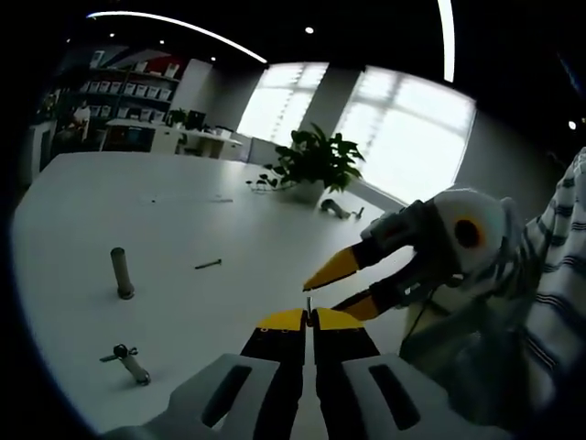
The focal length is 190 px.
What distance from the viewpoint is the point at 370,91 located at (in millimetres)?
2184

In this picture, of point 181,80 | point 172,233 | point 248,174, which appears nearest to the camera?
point 172,233

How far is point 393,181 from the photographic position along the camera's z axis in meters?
2.23

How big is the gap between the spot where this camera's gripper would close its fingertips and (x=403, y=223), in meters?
0.11

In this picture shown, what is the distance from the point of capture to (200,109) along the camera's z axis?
153.85 inches

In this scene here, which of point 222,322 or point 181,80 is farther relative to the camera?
point 181,80

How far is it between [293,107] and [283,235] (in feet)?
10.61

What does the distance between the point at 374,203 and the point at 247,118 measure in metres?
3.18

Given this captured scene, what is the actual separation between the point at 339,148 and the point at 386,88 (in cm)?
222.3

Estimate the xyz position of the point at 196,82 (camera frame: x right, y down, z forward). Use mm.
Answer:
(-2801, -3643, 3342)

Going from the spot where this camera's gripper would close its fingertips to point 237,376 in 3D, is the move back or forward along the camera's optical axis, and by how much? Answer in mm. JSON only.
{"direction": "back", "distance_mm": 69}

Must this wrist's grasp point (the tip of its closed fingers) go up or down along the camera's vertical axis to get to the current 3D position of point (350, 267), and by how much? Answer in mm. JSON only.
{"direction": "up", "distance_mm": 25}

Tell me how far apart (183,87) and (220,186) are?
4.92 metres

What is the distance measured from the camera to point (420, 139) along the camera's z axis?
1949mm

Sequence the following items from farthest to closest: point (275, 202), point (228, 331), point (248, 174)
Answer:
point (248, 174)
point (275, 202)
point (228, 331)

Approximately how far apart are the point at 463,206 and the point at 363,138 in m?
2.61

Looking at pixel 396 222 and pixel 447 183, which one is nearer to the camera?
pixel 396 222

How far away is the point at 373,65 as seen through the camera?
2.06 m

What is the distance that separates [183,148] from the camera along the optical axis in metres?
3.34

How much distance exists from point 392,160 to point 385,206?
59.7cm

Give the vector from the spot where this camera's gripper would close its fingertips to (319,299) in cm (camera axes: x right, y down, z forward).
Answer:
(1.9, 7.1, 20.5)

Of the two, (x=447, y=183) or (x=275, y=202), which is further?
(x=447, y=183)

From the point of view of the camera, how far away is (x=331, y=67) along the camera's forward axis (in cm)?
237.6

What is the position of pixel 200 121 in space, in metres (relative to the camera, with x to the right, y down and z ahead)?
(-1.920, -1.870, 2.765)

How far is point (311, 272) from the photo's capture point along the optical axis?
1.280 feet

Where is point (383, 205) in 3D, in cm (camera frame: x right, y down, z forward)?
(96.7, -23.8, 229.0)

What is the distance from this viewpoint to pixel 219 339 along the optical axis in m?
0.18
